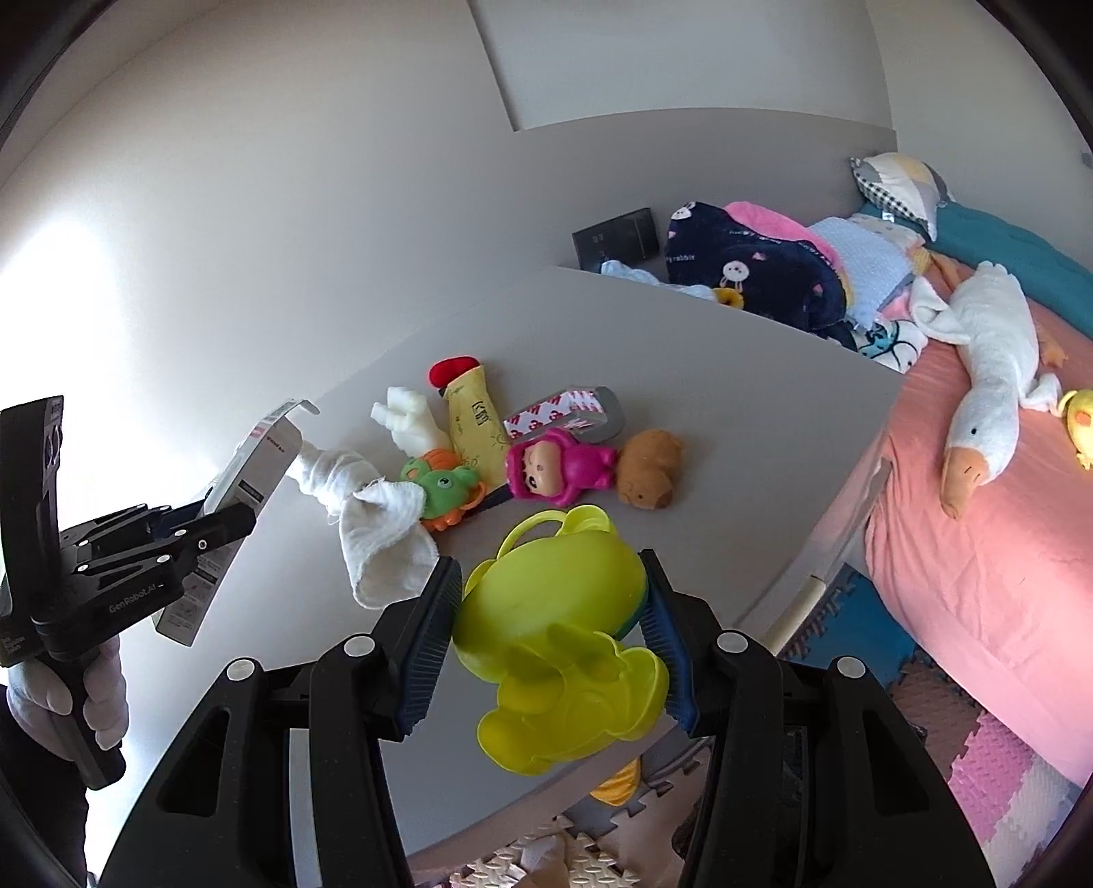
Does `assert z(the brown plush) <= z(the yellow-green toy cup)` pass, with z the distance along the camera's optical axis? No
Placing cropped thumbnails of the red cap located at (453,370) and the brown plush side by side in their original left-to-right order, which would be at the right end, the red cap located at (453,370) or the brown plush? The brown plush
